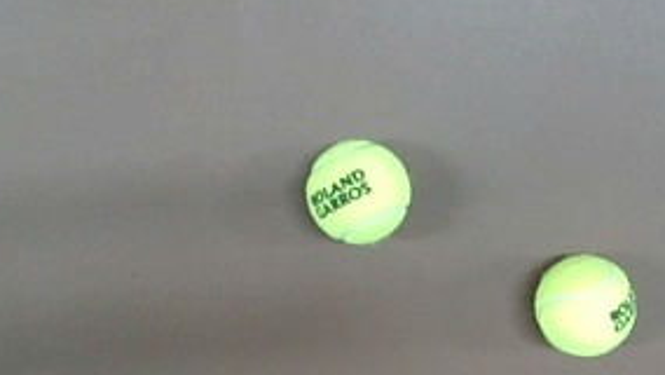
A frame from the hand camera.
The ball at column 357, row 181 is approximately 6.6 cm in width.
